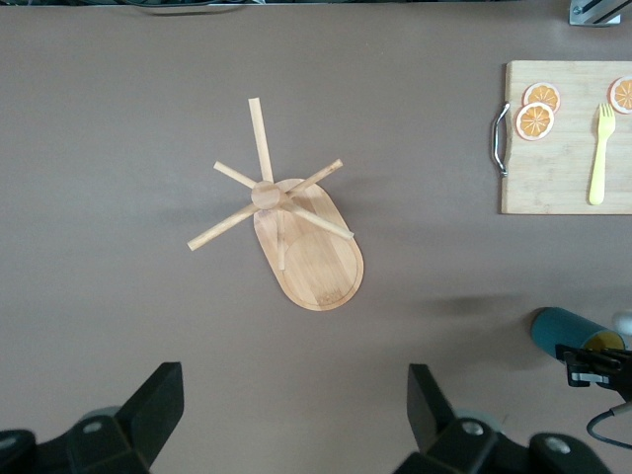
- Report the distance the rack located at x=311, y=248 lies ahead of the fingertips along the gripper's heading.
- 449 mm
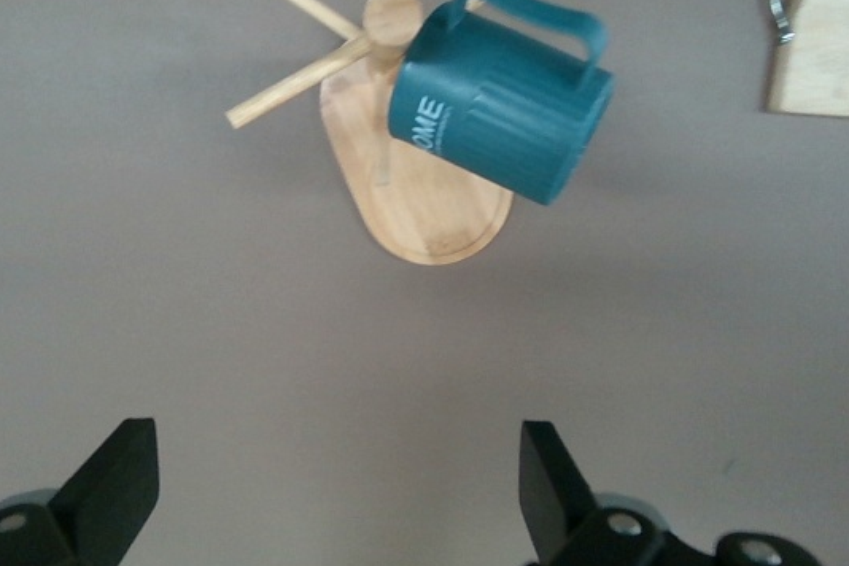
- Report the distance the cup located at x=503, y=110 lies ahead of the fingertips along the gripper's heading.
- 144 mm
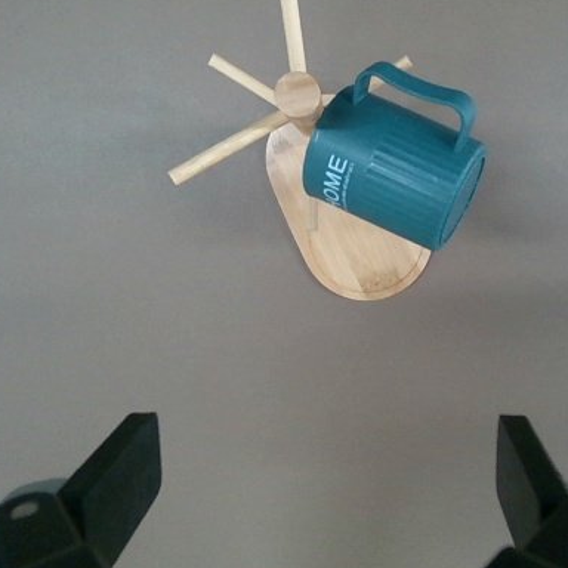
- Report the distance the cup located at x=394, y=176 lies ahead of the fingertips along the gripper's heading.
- 185 mm
